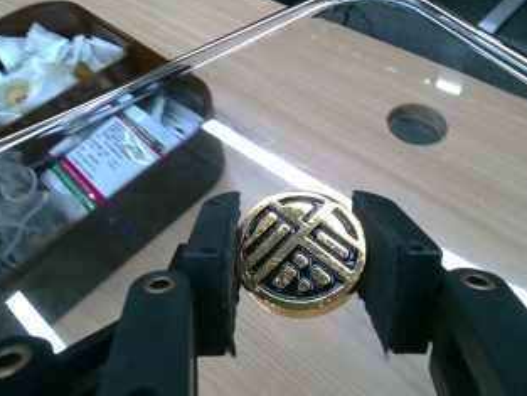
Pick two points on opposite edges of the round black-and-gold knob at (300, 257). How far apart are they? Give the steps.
Actual size: about 3.0 cm
Opposite edges: (300, 192), (300, 315)
Apparent size = 315 - 192 = 123 px
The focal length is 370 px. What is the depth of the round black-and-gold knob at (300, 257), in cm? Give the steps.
Distance from the camera = focal length * actual size / apparent size = 370 * 3.0 / 123 = 9.0 cm
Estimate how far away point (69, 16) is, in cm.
34.6
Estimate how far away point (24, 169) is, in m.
0.24
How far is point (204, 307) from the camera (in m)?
0.07
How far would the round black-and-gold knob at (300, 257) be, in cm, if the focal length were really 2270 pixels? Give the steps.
Distance from the camera = focal length * actual size / apparent size = 2270 * 3.0 / 123 = 55.4 cm
